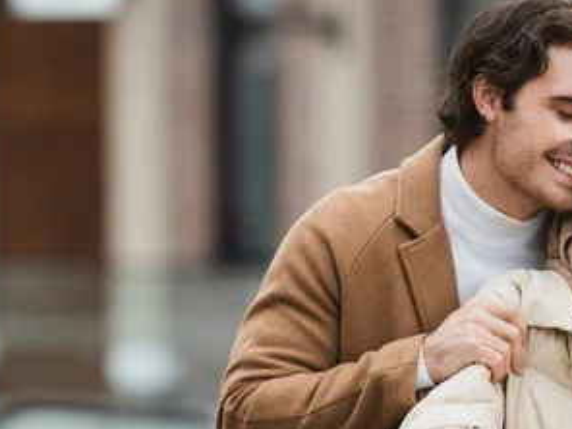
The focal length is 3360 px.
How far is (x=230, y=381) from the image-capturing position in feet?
19.1

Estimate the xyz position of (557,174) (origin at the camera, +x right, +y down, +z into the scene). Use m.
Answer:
(0.45, -0.07, 5.56)

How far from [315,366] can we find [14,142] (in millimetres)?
31287

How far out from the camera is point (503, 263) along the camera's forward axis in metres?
5.92

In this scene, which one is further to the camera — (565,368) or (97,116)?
(97,116)

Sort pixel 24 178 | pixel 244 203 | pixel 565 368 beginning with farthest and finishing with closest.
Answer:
pixel 24 178, pixel 244 203, pixel 565 368

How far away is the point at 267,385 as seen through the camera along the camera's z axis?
5.71m

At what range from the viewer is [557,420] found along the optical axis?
17.3 ft

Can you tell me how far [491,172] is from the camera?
584 cm

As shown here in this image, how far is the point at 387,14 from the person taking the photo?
2707cm

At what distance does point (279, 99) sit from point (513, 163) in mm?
22687

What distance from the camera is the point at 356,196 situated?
609cm

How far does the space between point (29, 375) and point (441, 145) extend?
1772 centimetres

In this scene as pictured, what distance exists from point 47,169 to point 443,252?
31.7 metres

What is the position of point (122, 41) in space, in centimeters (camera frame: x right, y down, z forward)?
(-144, -153, 2977)

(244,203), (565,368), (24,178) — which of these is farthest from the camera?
(24,178)

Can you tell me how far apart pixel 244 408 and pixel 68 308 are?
19067 millimetres

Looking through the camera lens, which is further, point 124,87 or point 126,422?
point 124,87

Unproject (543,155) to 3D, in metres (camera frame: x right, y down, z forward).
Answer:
(0.43, -0.10, 5.58)

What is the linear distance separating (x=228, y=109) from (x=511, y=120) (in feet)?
77.2

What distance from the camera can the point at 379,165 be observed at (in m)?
26.9

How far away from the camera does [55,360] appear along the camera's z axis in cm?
2379

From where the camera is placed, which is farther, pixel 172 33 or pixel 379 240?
pixel 172 33
